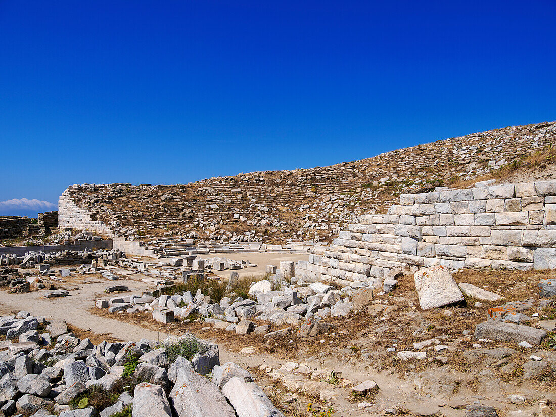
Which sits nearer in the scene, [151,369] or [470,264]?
[151,369]

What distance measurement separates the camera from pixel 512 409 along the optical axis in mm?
3373

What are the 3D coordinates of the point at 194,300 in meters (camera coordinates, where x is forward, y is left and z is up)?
(9.74, 2.39, -2.63)

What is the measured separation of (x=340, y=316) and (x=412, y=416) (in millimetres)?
3541

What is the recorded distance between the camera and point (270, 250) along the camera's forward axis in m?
25.1

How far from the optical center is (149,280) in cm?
1477

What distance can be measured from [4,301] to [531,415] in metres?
14.1

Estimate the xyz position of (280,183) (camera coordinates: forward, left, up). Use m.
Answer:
(37.31, -0.30, 2.76)

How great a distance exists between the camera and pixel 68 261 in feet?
66.6

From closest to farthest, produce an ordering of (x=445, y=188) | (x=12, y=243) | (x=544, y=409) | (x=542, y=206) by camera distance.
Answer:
(x=544, y=409) < (x=542, y=206) < (x=445, y=188) < (x=12, y=243)

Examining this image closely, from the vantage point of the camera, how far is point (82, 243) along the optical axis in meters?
25.0

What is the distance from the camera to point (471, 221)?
8.34 metres

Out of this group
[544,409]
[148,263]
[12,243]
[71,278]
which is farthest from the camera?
[12,243]

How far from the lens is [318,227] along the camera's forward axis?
28000 millimetres

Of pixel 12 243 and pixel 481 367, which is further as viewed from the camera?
pixel 12 243

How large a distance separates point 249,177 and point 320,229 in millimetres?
13617

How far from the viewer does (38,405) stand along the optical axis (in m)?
3.81

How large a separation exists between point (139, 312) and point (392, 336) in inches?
277

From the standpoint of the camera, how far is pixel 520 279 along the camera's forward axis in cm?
679

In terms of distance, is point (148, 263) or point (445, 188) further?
point (148, 263)

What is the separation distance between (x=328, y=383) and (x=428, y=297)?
102 inches

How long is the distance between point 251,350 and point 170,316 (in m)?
3.06

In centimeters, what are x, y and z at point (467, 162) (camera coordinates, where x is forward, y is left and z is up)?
(2873, -1599, 387)
